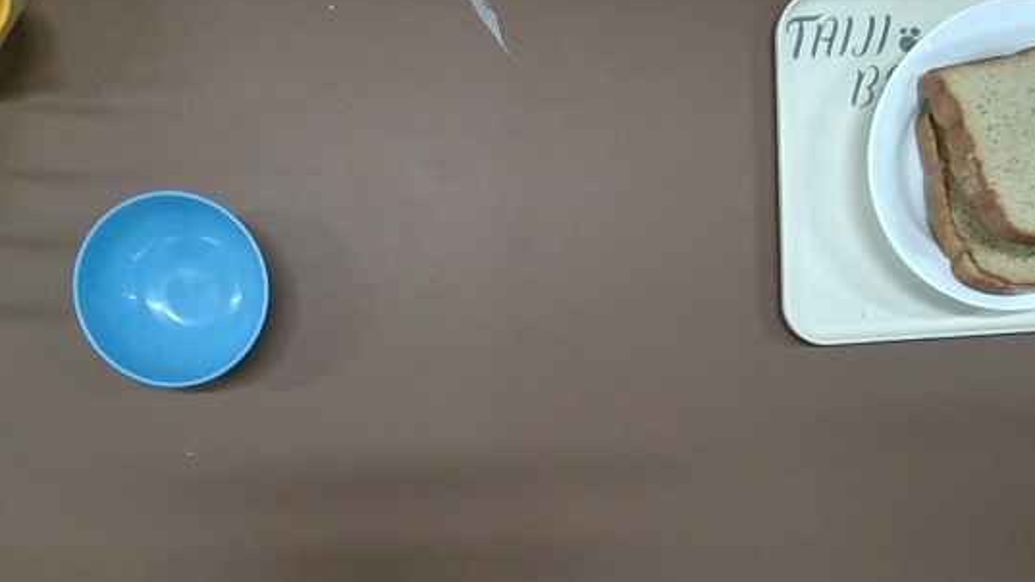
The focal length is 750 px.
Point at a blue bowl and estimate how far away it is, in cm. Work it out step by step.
Pixel: (170, 274)
Endpoints: (171, 191), (171, 386)
Span in the image = 386 - 191 = 195 px
True span: about 13.5 cm
Depth = focal length * true span / span in the image = 750 * 13.5 / 195 = 51.9 cm
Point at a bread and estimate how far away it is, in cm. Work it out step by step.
Pixel: (989, 101)
Endpoints: (981, 60), (981, 218)
Span in the image = 218 - 60 = 158 px
True span: about 11.4 cm
Depth = focal length * true span / span in the image = 750 * 11.4 / 158 = 54.1 cm
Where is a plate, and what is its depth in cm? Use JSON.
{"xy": [997, 27], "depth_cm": 55.7}
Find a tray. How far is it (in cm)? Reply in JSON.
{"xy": [843, 37], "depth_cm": 55.7}
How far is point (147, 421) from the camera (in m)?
0.569
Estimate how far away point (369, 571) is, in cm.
58.0
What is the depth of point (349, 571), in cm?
58.0
